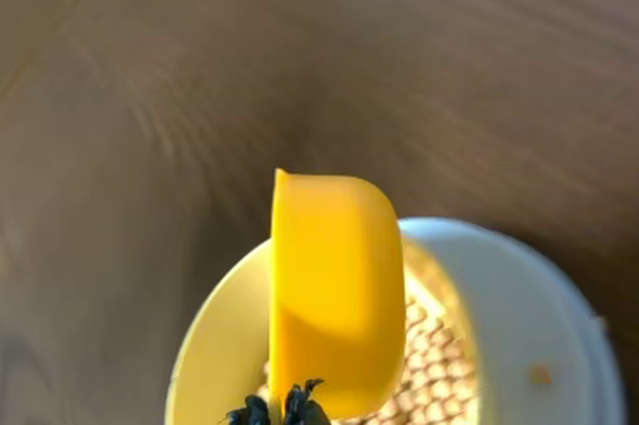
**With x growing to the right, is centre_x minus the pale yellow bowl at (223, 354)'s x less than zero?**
No

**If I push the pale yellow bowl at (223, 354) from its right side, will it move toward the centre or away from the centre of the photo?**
Away from the centre

